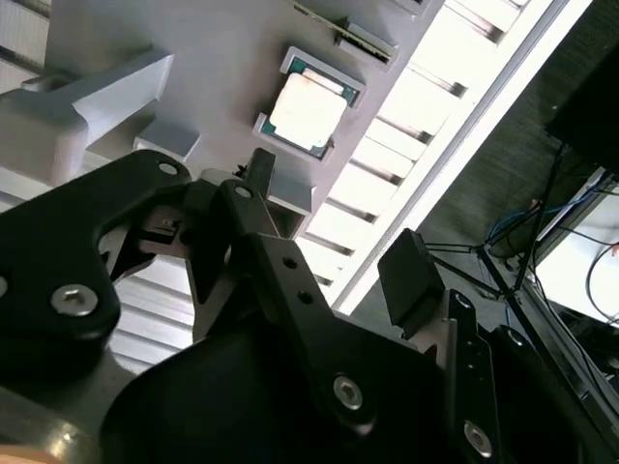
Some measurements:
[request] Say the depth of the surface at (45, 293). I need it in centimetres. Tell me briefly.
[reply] Its depth is about 5.9 centimeters.
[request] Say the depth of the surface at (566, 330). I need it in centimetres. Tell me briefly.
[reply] Its depth is about 108.8 centimeters.
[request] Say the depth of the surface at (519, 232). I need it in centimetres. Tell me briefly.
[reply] Its depth is about 126.1 centimeters.
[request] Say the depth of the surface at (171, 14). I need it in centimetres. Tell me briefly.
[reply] Its depth is about 24.0 centimeters.
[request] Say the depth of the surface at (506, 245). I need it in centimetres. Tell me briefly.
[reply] Its depth is about 130.3 centimeters.
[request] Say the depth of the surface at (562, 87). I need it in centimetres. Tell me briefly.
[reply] Its depth is about 106.0 centimeters.
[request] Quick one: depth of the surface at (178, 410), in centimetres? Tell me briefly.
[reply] Maybe 5.5 centimeters.
